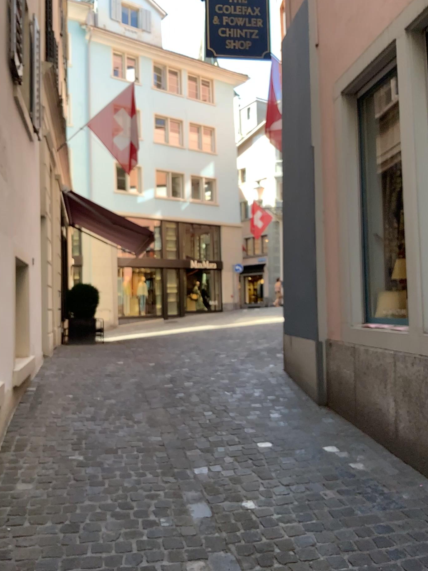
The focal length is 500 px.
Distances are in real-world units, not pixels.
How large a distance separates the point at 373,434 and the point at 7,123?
3.87 metres

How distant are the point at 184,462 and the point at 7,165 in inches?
109

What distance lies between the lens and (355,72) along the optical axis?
13.3 ft

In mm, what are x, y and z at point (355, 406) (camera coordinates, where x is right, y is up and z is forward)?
(1154, -985, 4145)

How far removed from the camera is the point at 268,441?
12.5 ft

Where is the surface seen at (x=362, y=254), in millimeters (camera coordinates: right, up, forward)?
(1265, 267, 4316)

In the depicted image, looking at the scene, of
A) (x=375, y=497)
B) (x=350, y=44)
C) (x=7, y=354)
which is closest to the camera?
(x=375, y=497)

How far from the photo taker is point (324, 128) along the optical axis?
4.88 meters

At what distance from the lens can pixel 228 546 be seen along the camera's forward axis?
8.14 feet

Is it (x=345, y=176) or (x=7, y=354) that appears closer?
(x=7, y=354)

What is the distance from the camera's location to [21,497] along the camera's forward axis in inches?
114

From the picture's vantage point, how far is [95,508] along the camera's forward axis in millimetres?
2796

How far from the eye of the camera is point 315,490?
3003 mm

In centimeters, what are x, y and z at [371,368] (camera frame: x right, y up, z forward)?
(120, -64, 388)

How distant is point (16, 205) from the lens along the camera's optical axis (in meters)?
4.62

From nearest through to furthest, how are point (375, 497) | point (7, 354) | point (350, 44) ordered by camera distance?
point (375, 497)
point (7, 354)
point (350, 44)

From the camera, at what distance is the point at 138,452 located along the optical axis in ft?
11.8

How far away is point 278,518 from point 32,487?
4.76 feet

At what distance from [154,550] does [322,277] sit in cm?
309

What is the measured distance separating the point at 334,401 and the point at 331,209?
1.75 m

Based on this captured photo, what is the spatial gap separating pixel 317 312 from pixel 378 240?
3.35 feet

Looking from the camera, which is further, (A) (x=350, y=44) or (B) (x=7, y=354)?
(A) (x=350, y=44)
